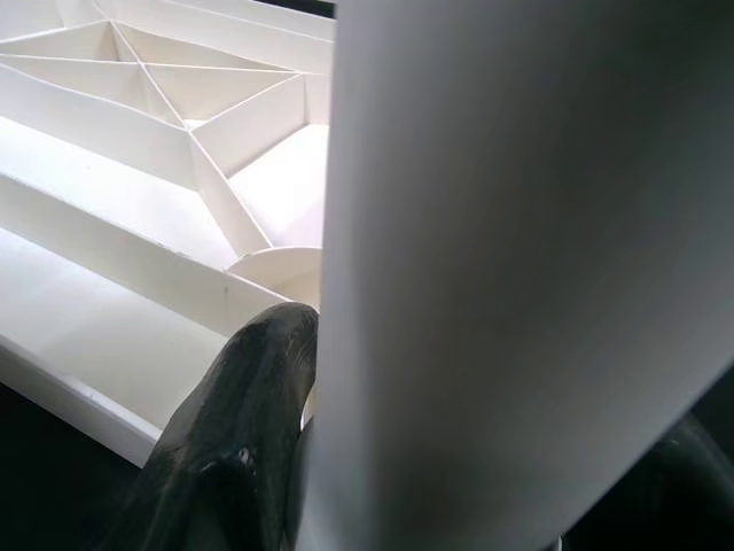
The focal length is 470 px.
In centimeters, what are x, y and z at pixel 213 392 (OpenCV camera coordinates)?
(-2.1, 1.7, 6.3)

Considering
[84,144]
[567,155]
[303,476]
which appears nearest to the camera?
[567,155]

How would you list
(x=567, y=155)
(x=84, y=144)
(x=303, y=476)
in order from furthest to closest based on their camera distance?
(x=84, y=144), (x=303, y=476), (x=567, y=155)

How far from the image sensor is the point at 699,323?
2.23 inches

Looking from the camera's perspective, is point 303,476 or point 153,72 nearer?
point 303,476

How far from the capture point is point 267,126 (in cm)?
26.9

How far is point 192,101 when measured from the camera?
280mm

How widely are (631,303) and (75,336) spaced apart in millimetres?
158

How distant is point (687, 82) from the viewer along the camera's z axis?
0.136ft

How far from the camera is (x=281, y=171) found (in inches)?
9.89

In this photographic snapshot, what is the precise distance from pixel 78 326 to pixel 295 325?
0.370 feet

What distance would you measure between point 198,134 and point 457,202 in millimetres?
210

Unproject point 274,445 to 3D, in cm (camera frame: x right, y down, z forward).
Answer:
(-1.2, 2.4, 6.3)

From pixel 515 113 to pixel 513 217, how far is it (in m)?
0.010

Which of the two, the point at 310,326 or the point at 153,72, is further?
the point at 153,72

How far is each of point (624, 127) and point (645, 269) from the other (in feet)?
0.054

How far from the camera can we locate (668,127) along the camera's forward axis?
1.71 inches

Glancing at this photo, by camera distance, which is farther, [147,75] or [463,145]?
[147,75]

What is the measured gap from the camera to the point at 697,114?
4.3cm

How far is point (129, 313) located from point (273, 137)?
5.86 inches

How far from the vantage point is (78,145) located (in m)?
0.242

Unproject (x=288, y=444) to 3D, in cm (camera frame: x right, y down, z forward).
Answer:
(-1.1, 2.5, 6.7)

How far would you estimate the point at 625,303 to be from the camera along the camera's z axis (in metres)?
0.053
